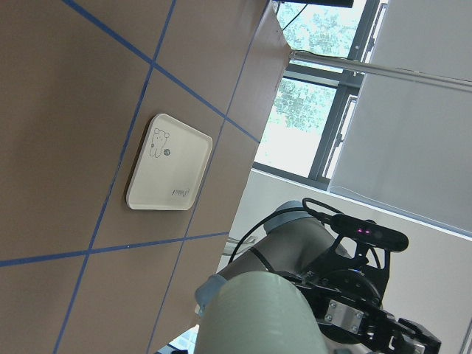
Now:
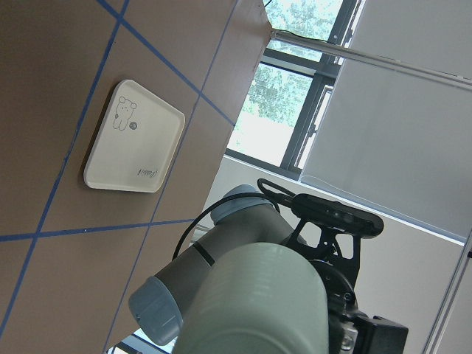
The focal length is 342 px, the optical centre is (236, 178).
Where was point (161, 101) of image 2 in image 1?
[191, 128]
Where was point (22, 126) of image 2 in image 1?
[77, 161]
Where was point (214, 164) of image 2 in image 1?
[242, 180]
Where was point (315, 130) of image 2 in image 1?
[341, 140]
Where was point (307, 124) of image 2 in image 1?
[334, 133]
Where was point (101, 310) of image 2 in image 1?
[143, 319]
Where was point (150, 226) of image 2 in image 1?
[185, 240]
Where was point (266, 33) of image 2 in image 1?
[285, 55]
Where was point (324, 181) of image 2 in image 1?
[353, 190]
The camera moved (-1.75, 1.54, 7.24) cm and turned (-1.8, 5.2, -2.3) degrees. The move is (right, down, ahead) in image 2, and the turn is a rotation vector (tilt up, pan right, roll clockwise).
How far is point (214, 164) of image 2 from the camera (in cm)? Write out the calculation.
In image 1: (242, 180)
Lens distortion: small
Corrected for the turn = (242, 180) rotated by (1.8, -5.2, 2.3) degrees = (211, 169)
Disparity in y = 169 - 164 = 5 px, too small to triangulate
Depth by eye ≈ 128.8 cm
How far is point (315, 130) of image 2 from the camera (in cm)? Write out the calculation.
In image 1: (341, 140)
Lens distortion: small
Corrected for the turn = (341, 140) rotated by (1.8, -5.2, 2.3) degrees = (310, 134)
Disparity in x = 310 - 315 = -5 px, too small to triangulate
Depth by eye ≈ 257.2 cm
